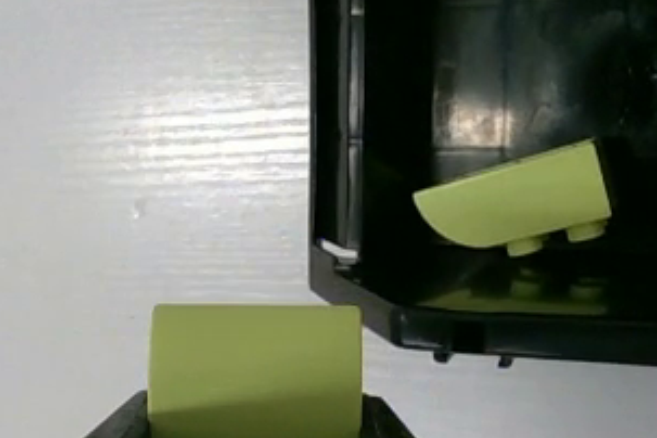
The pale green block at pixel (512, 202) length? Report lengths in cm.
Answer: 4
